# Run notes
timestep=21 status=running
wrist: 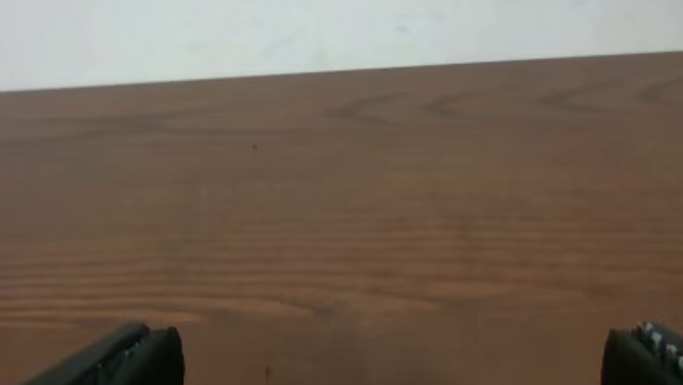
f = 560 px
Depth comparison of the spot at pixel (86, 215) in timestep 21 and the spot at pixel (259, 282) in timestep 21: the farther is the spot at pixel (86, 215) in timestep 21.
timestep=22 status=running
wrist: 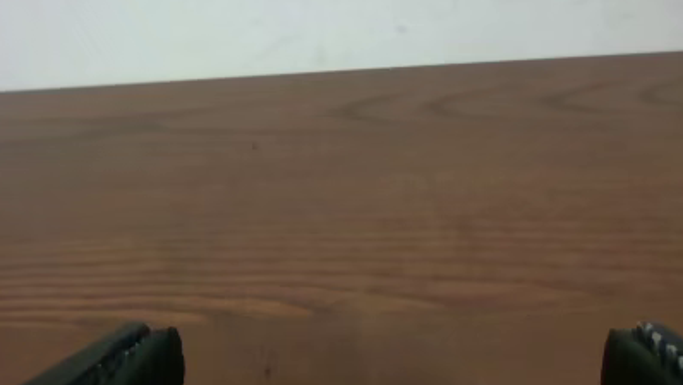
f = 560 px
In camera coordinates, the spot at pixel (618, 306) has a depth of 302 mm.
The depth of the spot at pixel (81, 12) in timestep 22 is 582 mm.
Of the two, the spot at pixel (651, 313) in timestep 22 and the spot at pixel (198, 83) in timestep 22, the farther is the spot at pixel (198, 83) in timestep 22.
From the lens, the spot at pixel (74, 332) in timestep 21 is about 339 mm away.
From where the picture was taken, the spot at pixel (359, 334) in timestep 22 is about 312 mm away.
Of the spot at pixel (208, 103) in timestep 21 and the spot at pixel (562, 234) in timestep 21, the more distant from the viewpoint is the spot at pixel (208, 103) in timestep 21.
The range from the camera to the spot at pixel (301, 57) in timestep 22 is 594 mm.
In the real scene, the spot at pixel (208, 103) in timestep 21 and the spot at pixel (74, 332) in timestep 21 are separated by 288 mm, point to point.
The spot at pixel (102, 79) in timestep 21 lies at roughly 627 mm from the camera.
